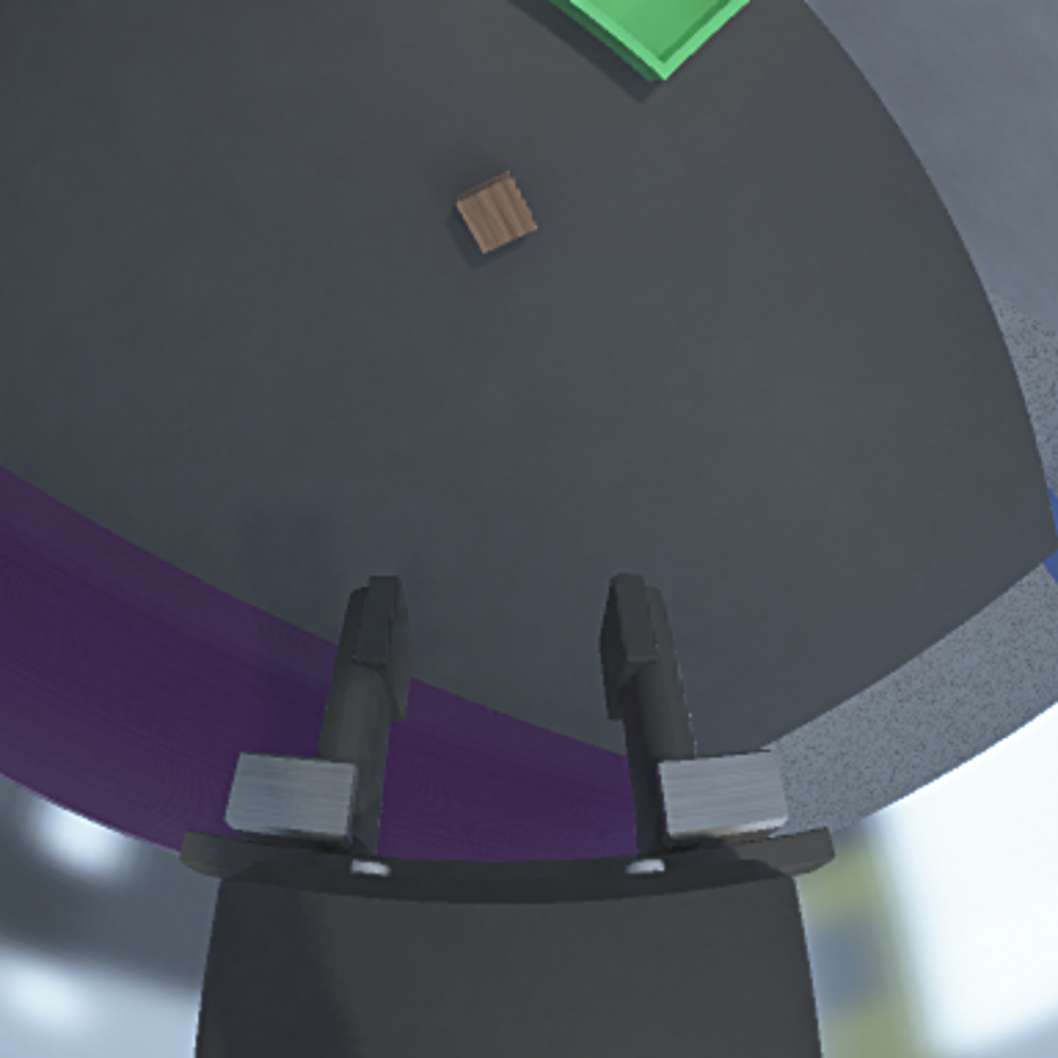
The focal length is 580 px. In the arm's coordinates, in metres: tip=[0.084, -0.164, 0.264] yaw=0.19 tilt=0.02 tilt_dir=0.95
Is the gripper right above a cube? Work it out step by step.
Cube: pixel (497, 210)
Where the gripper would land: (496, 244)
Error right in the image: about 0.000 m
Error up in the image: about 0.027 m
Image right, in the arm's axes = (cos(yaw), sin(yaw)) = (cos(0.19), sin(0.19)) = (0.982, 0.189)
Image up, in the arm's axes = (-sin(yaw), cos(yaw)) = (-0.189, 0.982)
Move = error right * image right + error up * image up = 0.000 * (0.982, 0.189) + 0.027 * (-0.189, 0.982) = (-0.005, 0.027) m
New position = tip + move = (0.084, -0.164) + (-0.005, 0.027) = (0.079, -0.137) m
Length of the move = sqrt((-0.005)^2 + 0.027^2) = 0.027 m
Lined up (within 0.02 m)? 0.027 >= 0.02, so no
